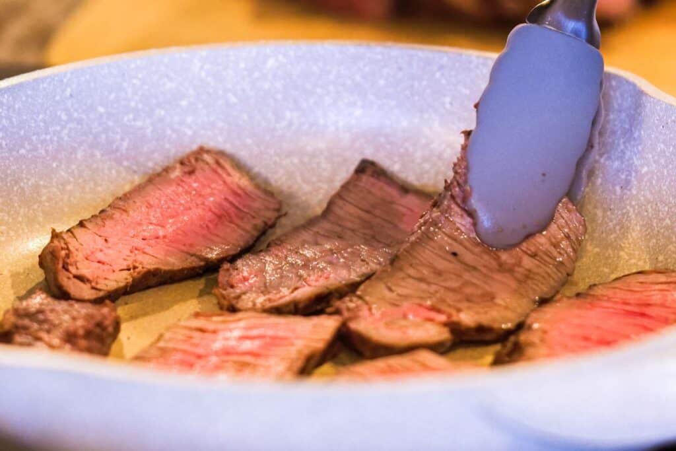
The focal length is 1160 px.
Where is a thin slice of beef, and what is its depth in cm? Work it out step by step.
Position in the image: (459, 279)
Endpoints: (345, 328), (583, 228)
Apparent size = sqrt((583 - 345)**2 + (328 - 228)**2) = 258 px
Real size ~ 7.4 cm
Depth = focal length * real size / apparent size = 1160 * 7.4 / 258 = 33.3 cm
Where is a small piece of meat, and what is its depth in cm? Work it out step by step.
Position in the image: (161, 230)
Endpoints: (47, 279), (264, 190)
Apparent size = sqrt((264 - 47)**2 + (279 - 190)**2) = 235 px
Real size ~ 7.4 cm
Depth = focal length * real size / apparent size = 1160 * 7.4 / 235 = 36.5 cm
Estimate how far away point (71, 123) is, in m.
0.387
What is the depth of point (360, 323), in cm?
31.8
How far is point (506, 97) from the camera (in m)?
0.344
